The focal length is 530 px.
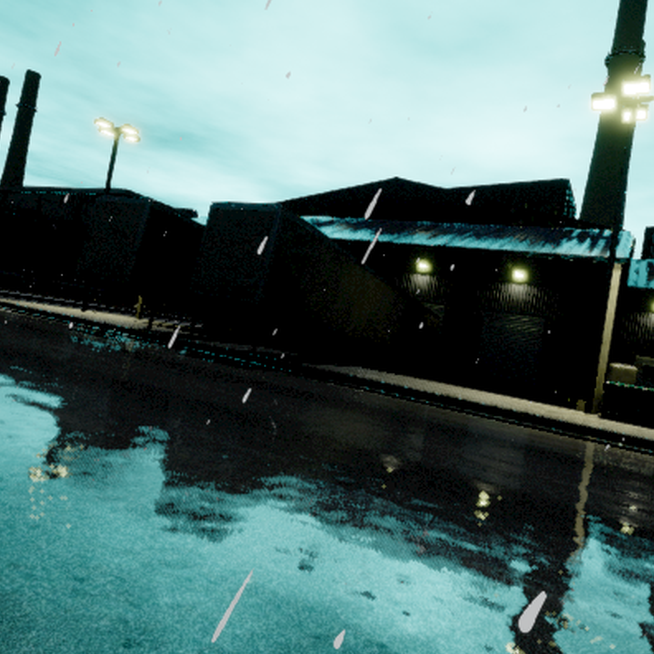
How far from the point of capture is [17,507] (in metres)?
3.17

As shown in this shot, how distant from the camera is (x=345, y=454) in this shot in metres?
6.06

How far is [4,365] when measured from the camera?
8.14 metres

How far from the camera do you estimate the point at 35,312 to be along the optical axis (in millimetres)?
21956

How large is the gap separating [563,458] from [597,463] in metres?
0.58

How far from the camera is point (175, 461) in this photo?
15.3 ft

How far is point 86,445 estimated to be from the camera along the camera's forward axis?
185 inches

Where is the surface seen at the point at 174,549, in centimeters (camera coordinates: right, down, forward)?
(-85, 124, 298)

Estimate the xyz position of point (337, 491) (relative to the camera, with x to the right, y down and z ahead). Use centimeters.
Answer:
(10, 142, 460)

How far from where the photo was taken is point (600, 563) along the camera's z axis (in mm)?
3908

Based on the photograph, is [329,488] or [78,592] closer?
[78,592]

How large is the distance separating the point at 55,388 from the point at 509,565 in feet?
19.5

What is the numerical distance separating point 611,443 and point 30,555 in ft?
37.3

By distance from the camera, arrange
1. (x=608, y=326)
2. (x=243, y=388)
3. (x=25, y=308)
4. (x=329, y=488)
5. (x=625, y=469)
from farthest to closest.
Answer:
(x=25, y=308)
(x=608, y=326)
(x=243, y=388)
(x=625, y=469)
(x=329, y=488)

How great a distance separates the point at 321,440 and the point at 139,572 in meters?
4.08

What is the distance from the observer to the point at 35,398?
6.21 meters

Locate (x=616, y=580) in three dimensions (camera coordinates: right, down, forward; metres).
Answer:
(1.98, 1.73, 3.64)

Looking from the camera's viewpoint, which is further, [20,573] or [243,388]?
[243,388]

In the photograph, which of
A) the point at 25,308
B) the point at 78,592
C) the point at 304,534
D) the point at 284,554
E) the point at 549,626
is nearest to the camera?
the point at 78,592

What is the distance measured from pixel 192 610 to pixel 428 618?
3.83 feet

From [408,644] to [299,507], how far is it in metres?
1.69

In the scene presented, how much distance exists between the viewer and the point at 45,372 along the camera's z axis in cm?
819

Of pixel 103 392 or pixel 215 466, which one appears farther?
pixel 103 392
